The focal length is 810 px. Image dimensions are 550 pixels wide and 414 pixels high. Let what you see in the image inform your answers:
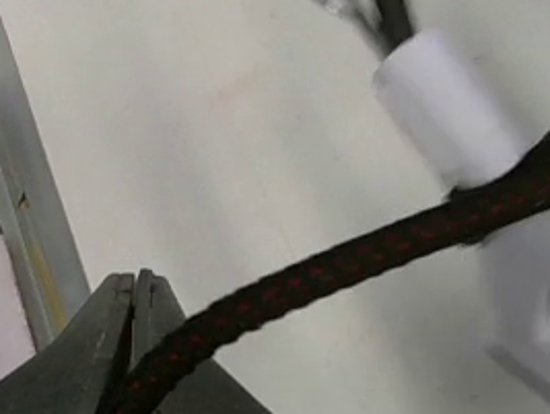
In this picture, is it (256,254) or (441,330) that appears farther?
(256,254)

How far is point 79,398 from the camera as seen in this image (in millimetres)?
87

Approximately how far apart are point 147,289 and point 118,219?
25.4 centimetres

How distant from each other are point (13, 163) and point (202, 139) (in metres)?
0.107

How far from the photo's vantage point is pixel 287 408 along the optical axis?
33.9 cm

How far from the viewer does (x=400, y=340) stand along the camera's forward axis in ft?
1.107

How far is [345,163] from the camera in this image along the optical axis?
0.366 m

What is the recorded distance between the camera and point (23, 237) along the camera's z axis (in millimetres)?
398

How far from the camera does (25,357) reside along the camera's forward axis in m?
0.372

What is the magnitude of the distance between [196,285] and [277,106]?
3.62 inches

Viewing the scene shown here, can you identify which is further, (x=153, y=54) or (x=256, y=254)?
(x=153, y=54)

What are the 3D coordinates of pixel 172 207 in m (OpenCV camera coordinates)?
(-0.049, 0.000, 0.379)

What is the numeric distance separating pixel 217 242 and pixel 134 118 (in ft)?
0.262

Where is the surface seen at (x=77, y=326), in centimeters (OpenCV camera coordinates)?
(-2.9, 1.7, 11.5)

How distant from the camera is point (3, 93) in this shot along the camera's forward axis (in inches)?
16.82

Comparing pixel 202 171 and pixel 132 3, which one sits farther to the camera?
pixel 132 3

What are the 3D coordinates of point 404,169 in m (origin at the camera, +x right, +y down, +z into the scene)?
(0.055, -0.016, 0.359)

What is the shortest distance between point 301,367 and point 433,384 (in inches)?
2.09

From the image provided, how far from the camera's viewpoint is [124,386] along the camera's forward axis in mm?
92

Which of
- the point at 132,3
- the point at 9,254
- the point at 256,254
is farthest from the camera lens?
the point at 132,3

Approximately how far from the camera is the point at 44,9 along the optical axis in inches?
17.04

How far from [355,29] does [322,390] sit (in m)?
0.166

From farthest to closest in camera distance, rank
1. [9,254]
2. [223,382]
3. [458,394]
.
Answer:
[9,254], [458,394], [223,382]
